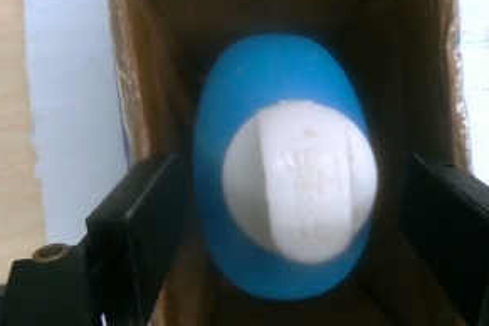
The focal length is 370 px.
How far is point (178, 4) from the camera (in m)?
0.14
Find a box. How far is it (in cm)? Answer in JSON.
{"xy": [373, 9], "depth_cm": 15.0}
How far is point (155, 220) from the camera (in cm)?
8.0
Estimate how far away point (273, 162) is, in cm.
6.9
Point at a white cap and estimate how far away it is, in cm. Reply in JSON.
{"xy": [299, 177], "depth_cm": 6.7}
